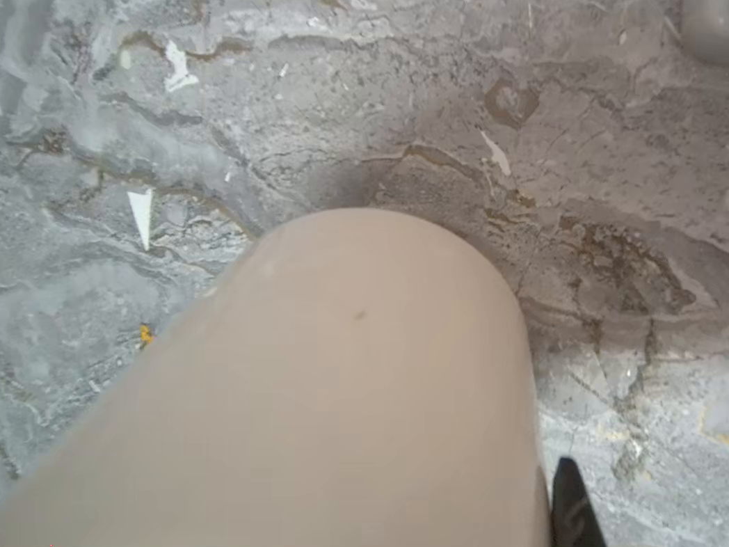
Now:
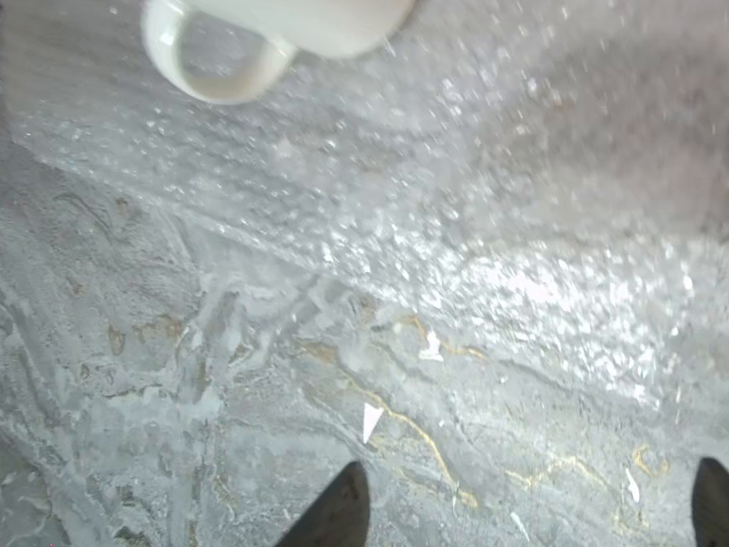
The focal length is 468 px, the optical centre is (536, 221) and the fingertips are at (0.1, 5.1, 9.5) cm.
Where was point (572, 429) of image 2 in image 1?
[394, 103]
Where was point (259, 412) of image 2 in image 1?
[12, 265]
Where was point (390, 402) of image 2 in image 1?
[156, 176]
